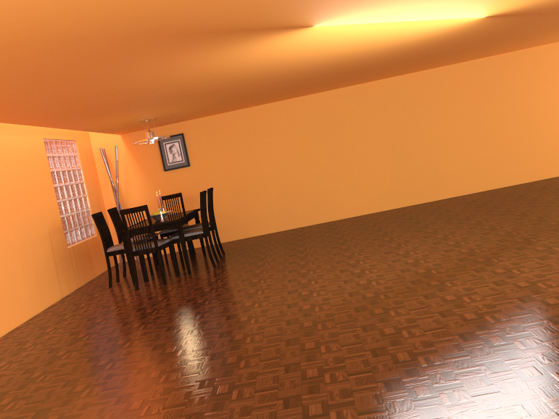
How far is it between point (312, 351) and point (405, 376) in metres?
0.67

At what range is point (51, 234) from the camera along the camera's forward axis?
22.0 ft

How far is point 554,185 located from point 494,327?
525 centimetres

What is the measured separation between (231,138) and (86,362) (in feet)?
16.6

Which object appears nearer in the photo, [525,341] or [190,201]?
[525,341]

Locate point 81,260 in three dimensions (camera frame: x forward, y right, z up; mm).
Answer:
(7442, -2313, -597)

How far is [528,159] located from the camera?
855 cm

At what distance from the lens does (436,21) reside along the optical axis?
4.58 metres

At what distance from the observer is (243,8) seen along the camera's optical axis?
298cm

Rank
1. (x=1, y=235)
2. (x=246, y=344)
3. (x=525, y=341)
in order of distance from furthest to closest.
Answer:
(x=1, y=235)
(x=246, y=344)
(x=525, y=341)

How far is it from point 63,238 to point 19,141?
1.23 meters

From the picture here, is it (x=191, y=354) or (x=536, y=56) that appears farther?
(x=536, y=56)

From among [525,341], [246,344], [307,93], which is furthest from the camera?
[307,93]

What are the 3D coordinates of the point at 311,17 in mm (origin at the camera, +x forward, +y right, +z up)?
(3525, 175, 1056)

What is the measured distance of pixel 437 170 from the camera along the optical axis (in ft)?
28.2

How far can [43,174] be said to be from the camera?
6.79 m

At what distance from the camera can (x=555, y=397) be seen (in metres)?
2.27

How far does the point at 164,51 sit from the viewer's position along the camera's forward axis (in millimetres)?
3582

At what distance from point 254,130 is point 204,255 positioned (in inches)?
75.5

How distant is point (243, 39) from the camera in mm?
3731

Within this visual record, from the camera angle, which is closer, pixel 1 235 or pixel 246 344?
pixel 246 344

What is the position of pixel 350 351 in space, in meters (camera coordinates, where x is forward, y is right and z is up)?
(3.18, 0.35, -0.69)

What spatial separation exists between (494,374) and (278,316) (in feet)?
5.85
